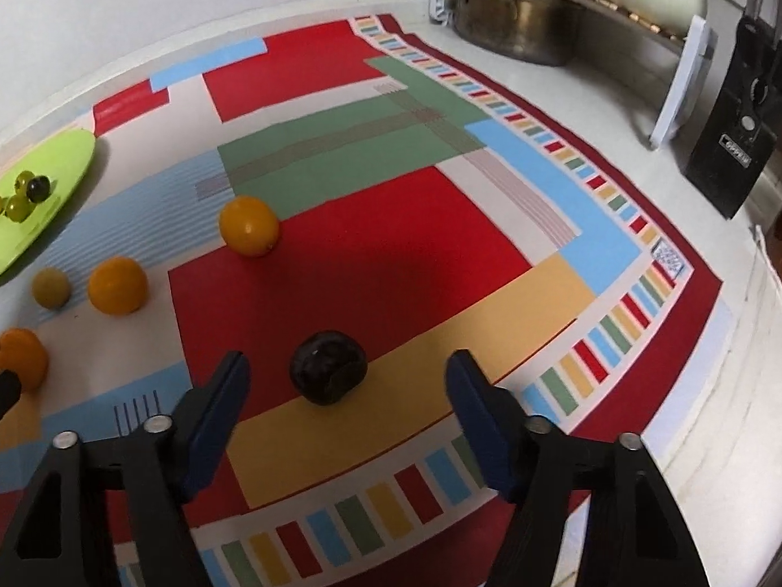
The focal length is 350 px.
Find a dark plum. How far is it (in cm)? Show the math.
Location: (327, 366)
Edges: (296, 390), (357, 342)
Size in pixels = √((357 - 296)² + (390 - 342)²) = 78 px
Physical size ≈ 3.0 cm
Depth = focal length · physical size / size in pixels = 350 · 3.0 / 78 = 13.5 cm
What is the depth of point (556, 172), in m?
0.225
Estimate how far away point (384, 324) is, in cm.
16.1
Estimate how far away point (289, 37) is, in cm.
38.6
